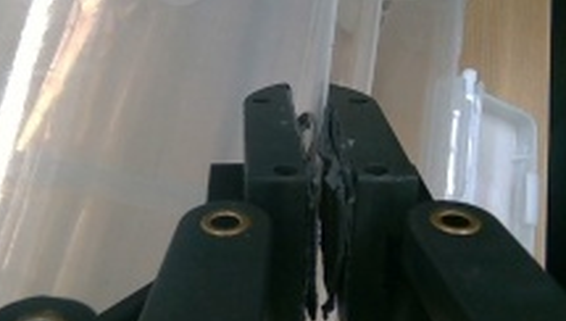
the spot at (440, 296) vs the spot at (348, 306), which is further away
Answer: the spot at (348, 306)
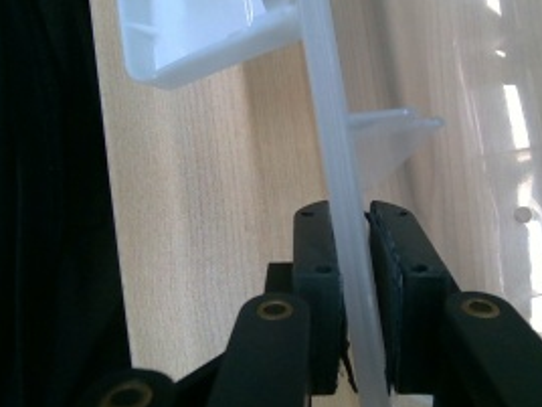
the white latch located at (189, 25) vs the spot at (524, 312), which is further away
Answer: the spot at (524, 312)
